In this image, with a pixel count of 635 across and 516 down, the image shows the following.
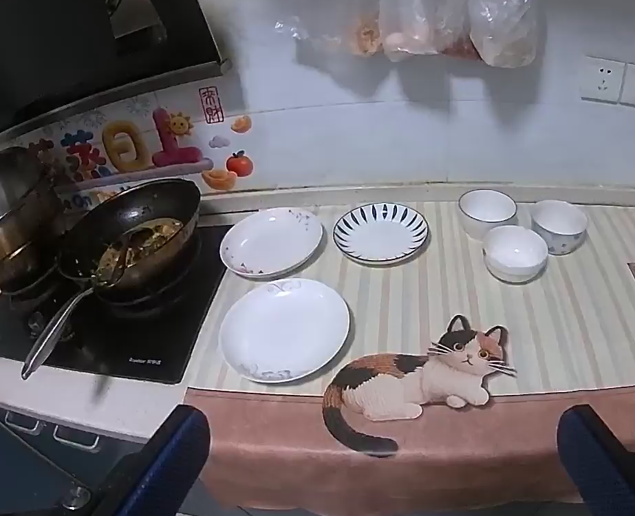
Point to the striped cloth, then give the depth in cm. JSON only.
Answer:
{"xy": [587, 340], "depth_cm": 56.5}

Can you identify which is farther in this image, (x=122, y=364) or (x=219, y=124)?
(x=219, y=124)

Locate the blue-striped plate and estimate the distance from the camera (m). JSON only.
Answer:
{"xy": [380, 233], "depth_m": 0.848}

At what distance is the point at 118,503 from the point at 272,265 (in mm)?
760

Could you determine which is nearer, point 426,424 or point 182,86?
point 426,424

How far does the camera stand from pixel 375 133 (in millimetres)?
837

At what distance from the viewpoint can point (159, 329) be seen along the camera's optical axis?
743 mm

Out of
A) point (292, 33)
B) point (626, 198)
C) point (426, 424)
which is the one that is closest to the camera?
point (426, 424)

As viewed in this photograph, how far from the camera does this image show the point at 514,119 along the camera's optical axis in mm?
751

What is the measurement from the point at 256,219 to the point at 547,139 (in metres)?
0.65

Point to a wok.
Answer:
(140, 247)

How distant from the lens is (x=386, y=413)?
549 millimetres

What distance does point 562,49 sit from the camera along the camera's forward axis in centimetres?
62.9

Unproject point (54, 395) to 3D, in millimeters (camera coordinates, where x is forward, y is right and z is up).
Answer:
(669, -517, -248)

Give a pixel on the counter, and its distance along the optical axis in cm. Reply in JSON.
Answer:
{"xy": [621, 312], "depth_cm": 58.6}

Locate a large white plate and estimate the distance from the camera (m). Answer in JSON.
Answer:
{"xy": [284, 329], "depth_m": 0.695}

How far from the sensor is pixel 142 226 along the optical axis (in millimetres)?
872

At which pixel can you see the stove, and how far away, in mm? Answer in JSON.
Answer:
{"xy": [105, 326], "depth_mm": 772}

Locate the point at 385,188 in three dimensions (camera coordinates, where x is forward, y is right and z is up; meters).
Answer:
(0.907, 0.146, 0.151)

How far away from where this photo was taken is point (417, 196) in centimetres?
90.0

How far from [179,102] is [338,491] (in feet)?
2.65

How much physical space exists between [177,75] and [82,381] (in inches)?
22.93

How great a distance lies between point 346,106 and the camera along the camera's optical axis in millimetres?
807
